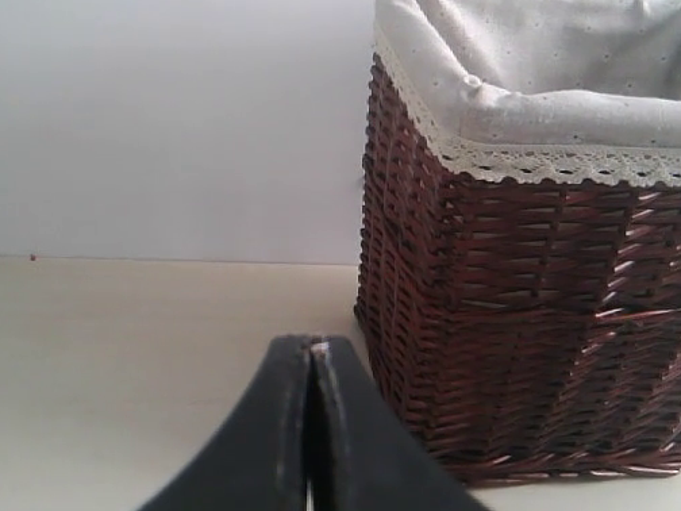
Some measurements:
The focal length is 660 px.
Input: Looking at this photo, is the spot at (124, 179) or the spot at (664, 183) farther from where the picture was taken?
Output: spot at (124, 179)
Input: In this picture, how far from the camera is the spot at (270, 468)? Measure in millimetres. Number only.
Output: 77
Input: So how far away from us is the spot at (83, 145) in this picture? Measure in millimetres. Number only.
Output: 696
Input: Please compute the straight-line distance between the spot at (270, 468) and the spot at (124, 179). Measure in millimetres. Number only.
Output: 697
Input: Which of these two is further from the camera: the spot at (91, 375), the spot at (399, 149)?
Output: spot at (91, 375)
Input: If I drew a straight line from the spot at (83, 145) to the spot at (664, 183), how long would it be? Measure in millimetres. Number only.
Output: 554
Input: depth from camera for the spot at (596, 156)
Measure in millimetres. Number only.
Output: 390
